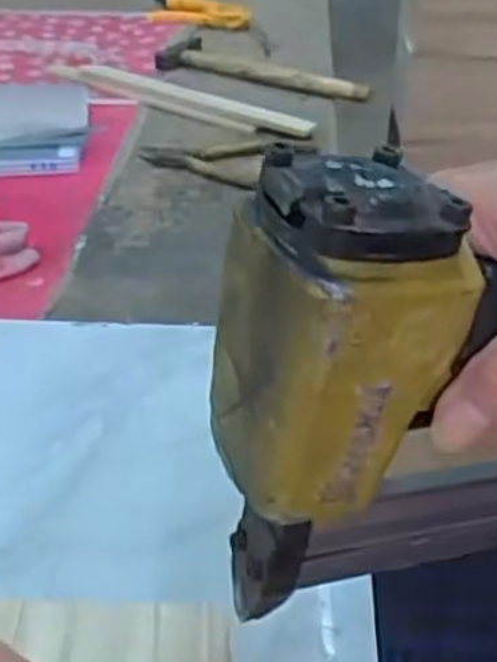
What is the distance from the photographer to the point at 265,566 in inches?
11.74

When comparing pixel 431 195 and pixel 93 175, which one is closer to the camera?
pixel 431 195

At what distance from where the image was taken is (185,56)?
0.973 metres

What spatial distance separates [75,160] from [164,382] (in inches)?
12.54

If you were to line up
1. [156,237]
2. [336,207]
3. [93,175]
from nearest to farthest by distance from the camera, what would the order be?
[336,207]
[156,237]
[93,175]

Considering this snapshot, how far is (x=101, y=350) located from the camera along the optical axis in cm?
55.2

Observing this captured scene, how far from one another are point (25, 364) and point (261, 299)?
0.344 meters

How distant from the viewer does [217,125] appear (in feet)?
2.743

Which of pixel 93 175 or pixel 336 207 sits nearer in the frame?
pixel 336 207

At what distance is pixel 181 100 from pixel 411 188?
68.3 centimetres

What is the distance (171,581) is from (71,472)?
0.095 metres

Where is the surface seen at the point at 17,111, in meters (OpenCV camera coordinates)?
(-0.218, -0.209, 0.821)

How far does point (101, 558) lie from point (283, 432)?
0.220 m

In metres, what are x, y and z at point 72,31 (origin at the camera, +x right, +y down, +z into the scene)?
(-0.215, -0.369, 1.060)

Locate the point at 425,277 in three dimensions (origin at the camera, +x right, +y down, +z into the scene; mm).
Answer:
(47, -14, 229)

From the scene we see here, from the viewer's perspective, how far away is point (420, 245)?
8.87 inches

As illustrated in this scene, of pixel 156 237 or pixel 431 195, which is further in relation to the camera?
pixel 156 237

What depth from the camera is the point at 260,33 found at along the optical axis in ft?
3.457

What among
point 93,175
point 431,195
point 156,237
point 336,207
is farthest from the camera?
point 93,175

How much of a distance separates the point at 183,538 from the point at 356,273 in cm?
25.5

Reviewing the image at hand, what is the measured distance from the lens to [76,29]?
106.0 centimetres

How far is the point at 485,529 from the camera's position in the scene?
340 millimetres

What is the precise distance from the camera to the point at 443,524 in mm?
328
